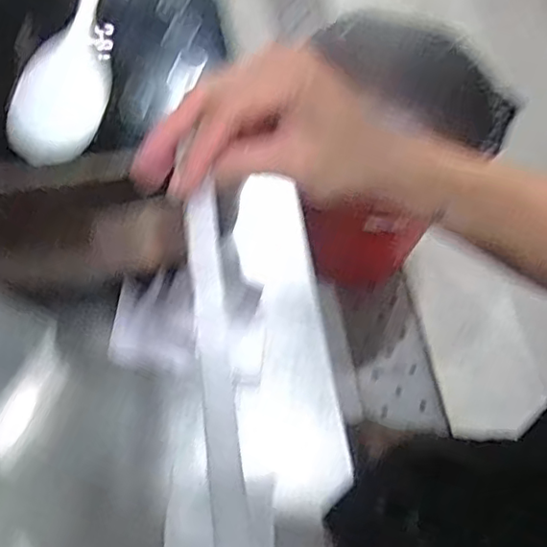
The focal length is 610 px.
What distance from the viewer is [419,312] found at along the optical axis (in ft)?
5.251

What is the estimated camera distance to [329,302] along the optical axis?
1565 mm

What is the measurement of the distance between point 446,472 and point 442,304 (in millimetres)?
1027

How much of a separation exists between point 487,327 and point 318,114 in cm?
132.8

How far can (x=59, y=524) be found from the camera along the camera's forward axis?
1.938ft

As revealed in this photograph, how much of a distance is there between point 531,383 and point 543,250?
1.222 metres

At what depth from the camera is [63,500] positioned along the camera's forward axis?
0.603 metres

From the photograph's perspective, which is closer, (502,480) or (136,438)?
(502,480)

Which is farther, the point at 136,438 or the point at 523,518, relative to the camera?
the point at 136,438

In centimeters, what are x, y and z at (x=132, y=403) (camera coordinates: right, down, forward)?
(-15.2, 14.1, 64.4)

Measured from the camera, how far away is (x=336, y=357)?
152.9cm

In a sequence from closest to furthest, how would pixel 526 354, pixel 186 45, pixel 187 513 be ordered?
pixel 186 45, pixel 187 513, pixel 526 354

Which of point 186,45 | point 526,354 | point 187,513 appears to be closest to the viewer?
point 186,45

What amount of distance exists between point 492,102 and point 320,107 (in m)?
1.027

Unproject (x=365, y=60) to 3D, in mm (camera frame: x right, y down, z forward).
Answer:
(162, -380, 1189)

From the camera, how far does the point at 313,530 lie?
23.71 inches

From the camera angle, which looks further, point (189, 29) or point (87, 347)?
point (87, 347)

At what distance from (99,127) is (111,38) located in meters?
0.093

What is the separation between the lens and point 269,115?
0.337m

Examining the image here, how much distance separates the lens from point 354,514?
0.604 meters

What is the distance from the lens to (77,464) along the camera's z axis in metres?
0.620

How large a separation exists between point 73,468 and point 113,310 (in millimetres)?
175

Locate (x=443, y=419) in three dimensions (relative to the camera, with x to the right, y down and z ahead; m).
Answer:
(0.413, 0.360, 1.506)
